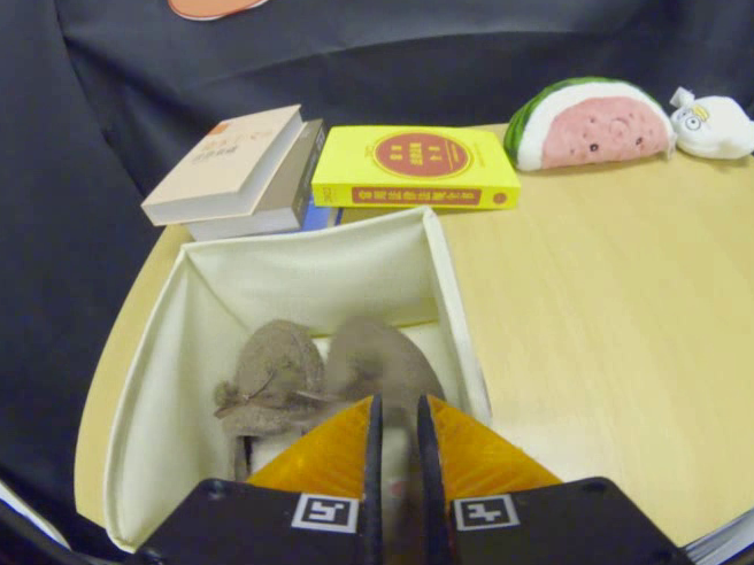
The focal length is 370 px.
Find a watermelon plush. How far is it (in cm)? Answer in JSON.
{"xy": [592, 122], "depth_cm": 47.1}
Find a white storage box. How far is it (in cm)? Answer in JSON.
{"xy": [368, 269], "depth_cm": 24.6}
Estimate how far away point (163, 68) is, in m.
0.606
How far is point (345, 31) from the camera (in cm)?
62.8
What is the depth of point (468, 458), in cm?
9.2
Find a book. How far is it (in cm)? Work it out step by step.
Pixel: (387, 165)
Edge pixels: (316, 166), (513, 167)
Apparent size = √((513 - 316)² + (167 - 166)²) = 197 px
True size ≈ 26.1 cm
Distance from the camera = focal length × true size / apparent size = 370 × 26.1 / 197 = 49.0 cm
